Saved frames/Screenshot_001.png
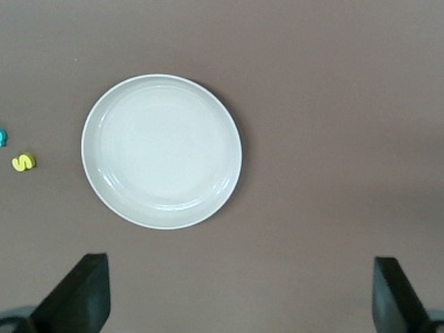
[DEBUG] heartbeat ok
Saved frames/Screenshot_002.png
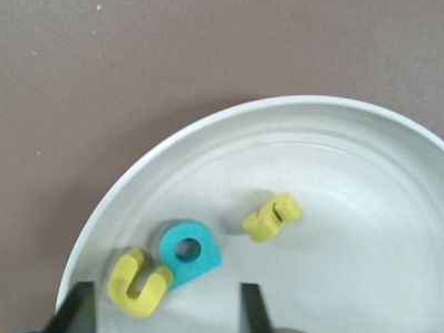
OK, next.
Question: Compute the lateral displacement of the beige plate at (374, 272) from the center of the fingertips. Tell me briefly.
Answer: Maybe 96 mm right.

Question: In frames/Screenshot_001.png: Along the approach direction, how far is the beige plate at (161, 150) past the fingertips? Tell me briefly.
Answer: Approx. 411 mm.

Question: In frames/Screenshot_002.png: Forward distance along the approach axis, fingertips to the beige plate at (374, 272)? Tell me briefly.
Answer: Approx. 41 mm.

